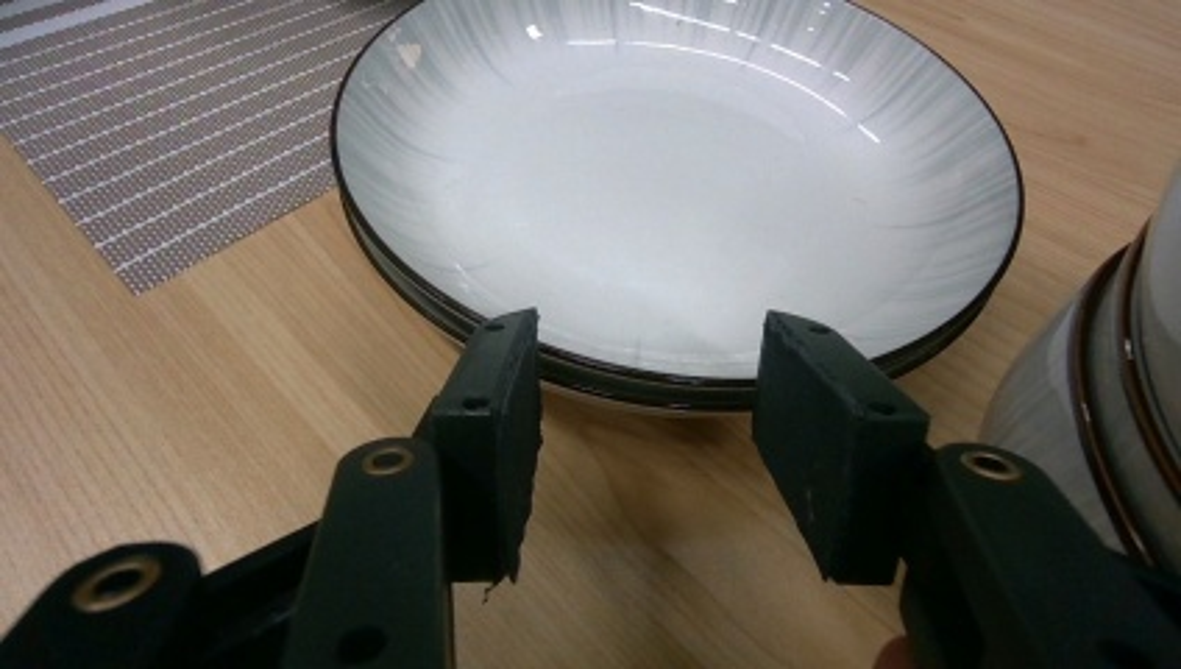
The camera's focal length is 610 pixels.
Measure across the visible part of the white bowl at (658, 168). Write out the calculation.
Physical span ~ 15.9 cm
Opposite edges: (346, 203), (1020, 203)
Span in pixels = 1020 - 346 = 674 px
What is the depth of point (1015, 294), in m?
0.182
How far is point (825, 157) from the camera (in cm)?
19.3
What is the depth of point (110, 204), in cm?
18.4
